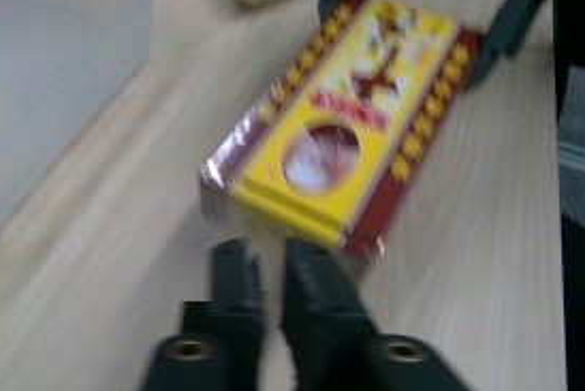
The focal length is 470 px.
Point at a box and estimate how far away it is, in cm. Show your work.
Location: (310, 171)
Edge pixels: (270, 89), (421, 160)
Size in pixels = sqrt((421 - 270)**2 + (160 - 89)**2) = 167 px
Actual size ~ 5.6 cm
Distance from the camera = focal length * actual size / size in pixels = 470 * 5.6 / 167 = 15.8 cm
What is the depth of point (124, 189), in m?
0.246
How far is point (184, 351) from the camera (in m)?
0.073
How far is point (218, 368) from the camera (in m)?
0.067
